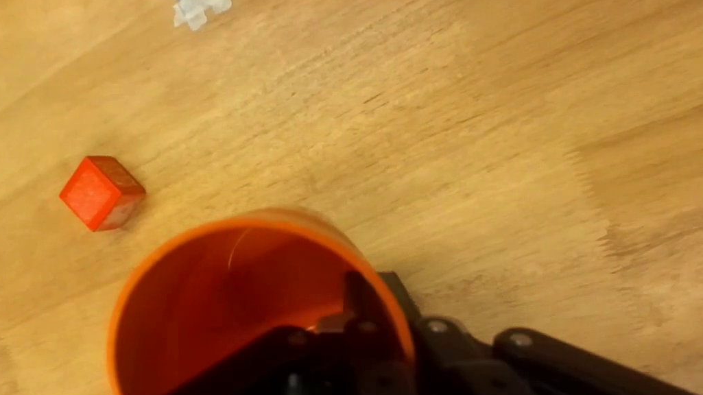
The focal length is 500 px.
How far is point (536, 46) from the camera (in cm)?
26.0
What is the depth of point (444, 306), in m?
0.295
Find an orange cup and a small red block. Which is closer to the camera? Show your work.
Orange cup: at (222, 293), depth ≈ 19.7 cm
Small red block: at (95, 193), depth ≈ 32.7 cm
Depths: 19.7 < 32.7
Answer: orange cup
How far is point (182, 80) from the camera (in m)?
0.326
